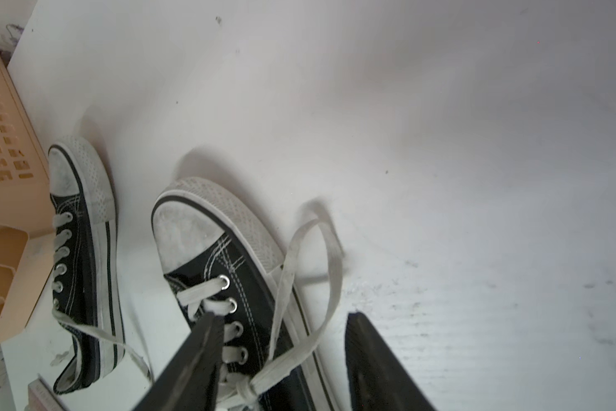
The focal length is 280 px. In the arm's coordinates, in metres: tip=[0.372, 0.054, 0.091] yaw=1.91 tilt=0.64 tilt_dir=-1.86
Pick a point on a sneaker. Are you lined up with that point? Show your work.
Sneaker: pixel (230, 274)
Going straight down, the gripper lands at: (353, 244)
Error right in the picture ≈ -0.071 m
Error up in the picture ≈ -0.023 m
Picture right, in the arm's axes = (cos(yaw), sin(yaw)) = (cos(1.91), sin(1.91)) = (-0.333, 0.943)
Picture up, in the arm's axes = (-sin(yaw), cos(yaw)) = (-0.943, -0.333)
Move = error right × picture right + error up × picture up = -0.071 × (-0.333, 0.943) + (-0.023) × (-0.943, -0.333) = (0.045, -0.059) m
New position = tip + move = (0.372, 0.054) + (0.045, -0.059) = (0.417, -0.005) m
Distance to move = √(0.045² + (-0.059)²) = 0.074 m
Lined up (within 0.02 m)? 0.074 ≥ 0.02, so no
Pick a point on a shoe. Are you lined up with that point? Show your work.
Shoe: pixel (85, 278)
Going straight down, the gripper lands at: (353, 244)
Error right in the picture ≈ -0.266 m
Error up in the picture ≈ -0.076 m
Picture right, in the arm's axes = (cos(yaw), sin(yaw)) = (cos(1.91), sin(1.91)) = (-0.333, 0.943)
Picture up, in the arm's axes = (-sin(yaw), cos(yaw)) = (-0.943, -0.333)
Move = error right × picture right + error up × picture up = -0.266 × (-0.333, 0.943) + (-0.076) × (-0.943, -0.333) = (0.160, -0.226) m
New position = tip + move = (0.372, 0.054) + (0.160, -0.226) = (0.532, -0.172) m
Distance to move = √(0.160² + (-0.226)²) = 0.277 m
Lined up (within 0.02 m)? 0.277 ≥ 0.02, so no
